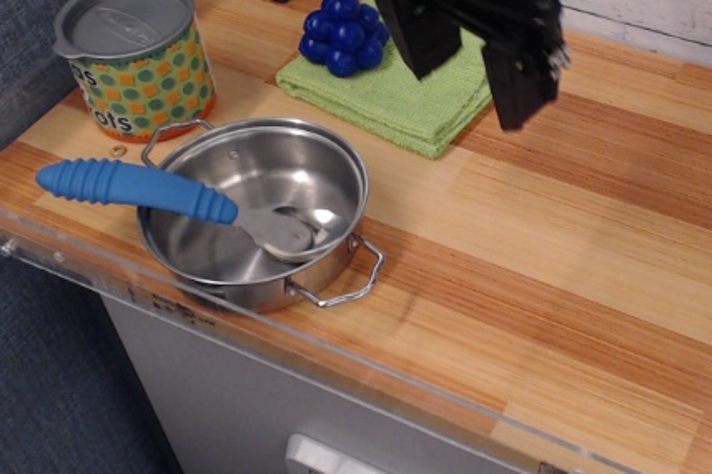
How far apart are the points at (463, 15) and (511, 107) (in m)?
0.039
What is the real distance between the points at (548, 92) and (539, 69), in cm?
3.6
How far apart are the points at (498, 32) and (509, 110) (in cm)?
3.1
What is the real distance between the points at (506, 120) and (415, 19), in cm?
5.8
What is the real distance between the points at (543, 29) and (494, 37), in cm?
2.4
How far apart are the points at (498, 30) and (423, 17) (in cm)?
5.5
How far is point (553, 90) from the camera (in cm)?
39.4
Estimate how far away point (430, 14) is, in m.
0.412
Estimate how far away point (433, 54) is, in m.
0.425
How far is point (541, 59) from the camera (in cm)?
35.6
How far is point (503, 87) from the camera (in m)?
0.370
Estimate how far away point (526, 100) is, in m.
0.389
